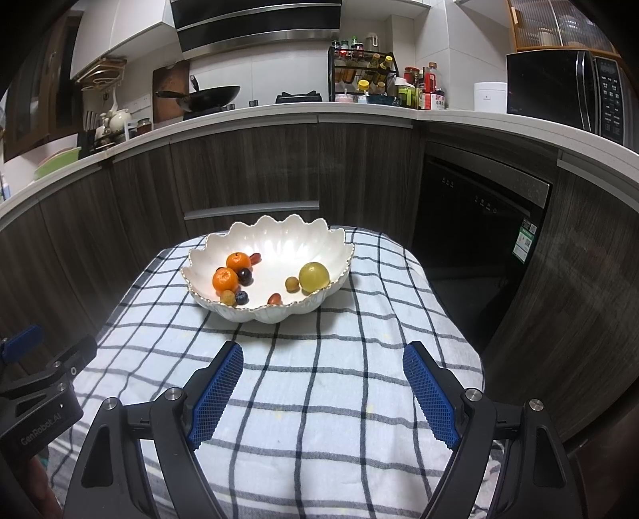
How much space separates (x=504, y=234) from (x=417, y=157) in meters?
0.539

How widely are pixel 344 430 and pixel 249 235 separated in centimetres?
40.3

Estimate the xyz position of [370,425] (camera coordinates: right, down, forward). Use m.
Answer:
(0.049, 0.153, 0.214)

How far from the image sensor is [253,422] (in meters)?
0.219

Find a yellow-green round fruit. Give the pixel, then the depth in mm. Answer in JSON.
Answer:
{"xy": [314, 276], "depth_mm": 365}

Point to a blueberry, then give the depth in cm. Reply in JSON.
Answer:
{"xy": [241, 296], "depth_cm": 36.5}

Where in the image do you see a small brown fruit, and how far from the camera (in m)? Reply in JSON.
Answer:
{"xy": [292, 284], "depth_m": 0.388}

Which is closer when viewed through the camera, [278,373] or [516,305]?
[278,373]

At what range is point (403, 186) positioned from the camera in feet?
2.969

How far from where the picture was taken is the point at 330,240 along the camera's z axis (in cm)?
45.2

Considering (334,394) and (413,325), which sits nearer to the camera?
(334,394)

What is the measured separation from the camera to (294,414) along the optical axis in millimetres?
230

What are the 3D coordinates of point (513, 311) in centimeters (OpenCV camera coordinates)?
(41.8, 7.9, 41.7)

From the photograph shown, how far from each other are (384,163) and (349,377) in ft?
2.705

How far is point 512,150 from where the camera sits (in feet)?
1.165

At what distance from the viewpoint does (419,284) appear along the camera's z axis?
0.400 meters

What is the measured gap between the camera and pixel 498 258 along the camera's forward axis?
18.60 inches

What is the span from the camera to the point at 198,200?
887 mm

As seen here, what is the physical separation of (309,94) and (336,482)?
1.207 meters

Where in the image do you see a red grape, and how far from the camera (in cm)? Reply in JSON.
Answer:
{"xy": [274, 298], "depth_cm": 35.9}
